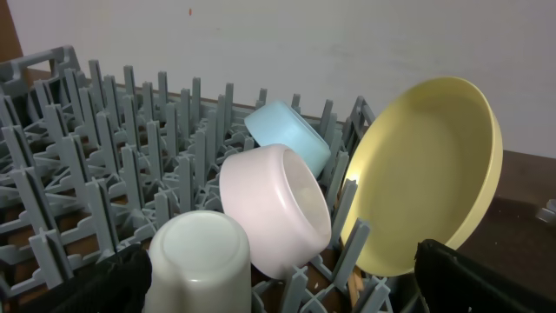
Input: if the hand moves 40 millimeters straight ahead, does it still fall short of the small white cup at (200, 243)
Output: yes
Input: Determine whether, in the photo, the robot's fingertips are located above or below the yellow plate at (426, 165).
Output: below
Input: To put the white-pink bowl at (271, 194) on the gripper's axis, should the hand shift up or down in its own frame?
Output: down
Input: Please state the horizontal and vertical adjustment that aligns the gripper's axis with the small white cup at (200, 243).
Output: left by 46 millimeters, down by 47 millimeters
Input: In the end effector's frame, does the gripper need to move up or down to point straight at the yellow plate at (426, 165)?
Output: down
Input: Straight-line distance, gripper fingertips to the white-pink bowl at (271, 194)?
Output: 113 millimeters
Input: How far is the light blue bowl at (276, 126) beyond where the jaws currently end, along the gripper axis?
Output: 220 millimeters
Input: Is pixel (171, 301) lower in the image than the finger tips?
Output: yes
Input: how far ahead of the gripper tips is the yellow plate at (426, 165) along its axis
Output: 157 millimeters
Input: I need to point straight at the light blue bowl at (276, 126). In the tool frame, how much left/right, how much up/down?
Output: left by 3 millimeters, down by 34 millimeters
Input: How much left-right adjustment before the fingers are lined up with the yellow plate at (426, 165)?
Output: right by 134 millimeters
